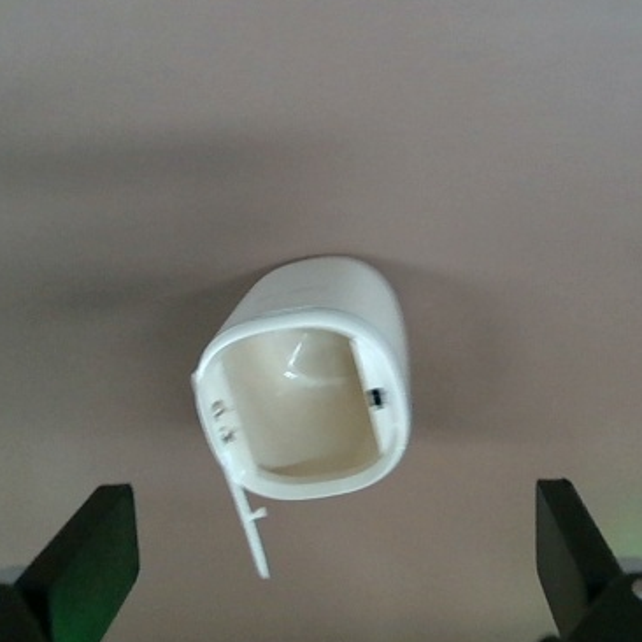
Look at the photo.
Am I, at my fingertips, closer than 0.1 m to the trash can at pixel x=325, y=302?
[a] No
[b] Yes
a

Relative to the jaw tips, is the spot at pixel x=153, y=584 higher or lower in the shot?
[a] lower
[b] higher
a

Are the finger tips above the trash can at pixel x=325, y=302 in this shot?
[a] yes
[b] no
b

